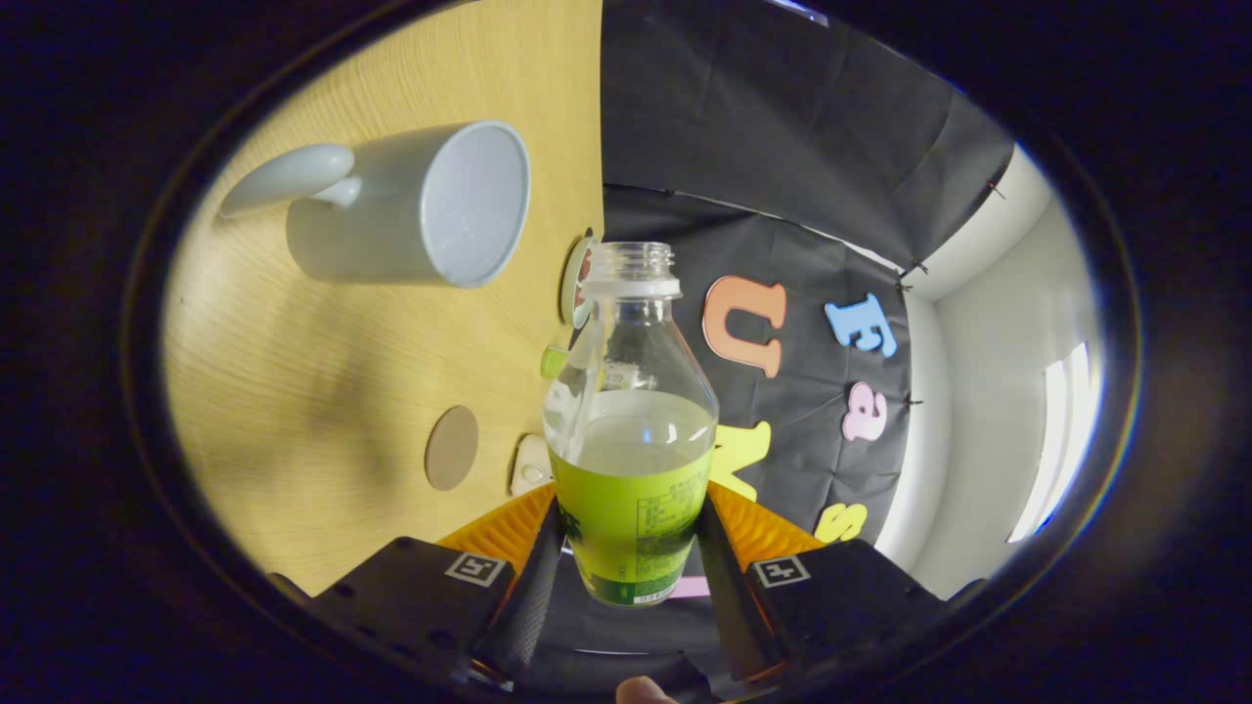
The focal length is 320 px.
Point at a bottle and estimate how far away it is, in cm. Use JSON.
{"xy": [632, 402], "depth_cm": 9.2}
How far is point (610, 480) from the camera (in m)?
0.089
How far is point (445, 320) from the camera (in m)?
0.209
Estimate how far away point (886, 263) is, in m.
1.011
